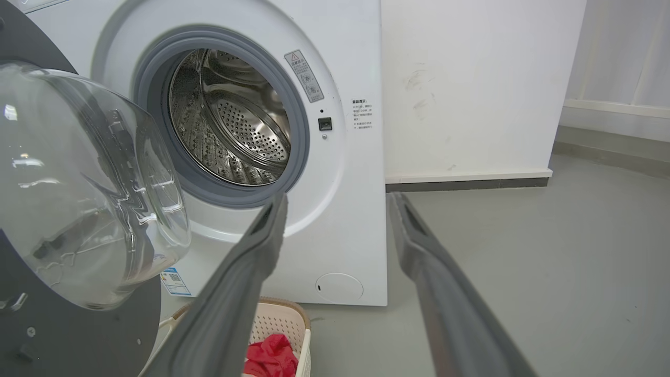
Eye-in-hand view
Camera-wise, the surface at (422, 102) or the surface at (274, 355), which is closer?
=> The surface at (274, 355)
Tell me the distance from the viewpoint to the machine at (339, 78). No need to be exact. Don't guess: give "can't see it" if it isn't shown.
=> ~388 millimeters
